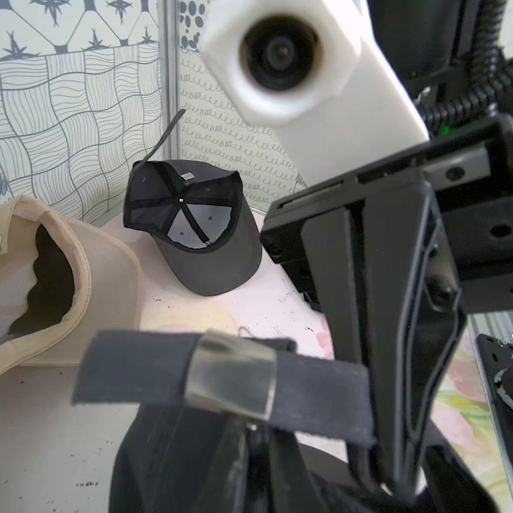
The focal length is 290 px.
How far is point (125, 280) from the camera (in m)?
0.429
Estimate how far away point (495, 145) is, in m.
0.098
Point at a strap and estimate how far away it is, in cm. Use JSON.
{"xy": [337, 401], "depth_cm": 7.2}
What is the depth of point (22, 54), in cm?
37.4
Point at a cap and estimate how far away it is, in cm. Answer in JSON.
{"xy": [185, 204], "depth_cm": 60.1}
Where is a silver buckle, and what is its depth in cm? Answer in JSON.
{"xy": [231, 385], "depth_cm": 6.7}
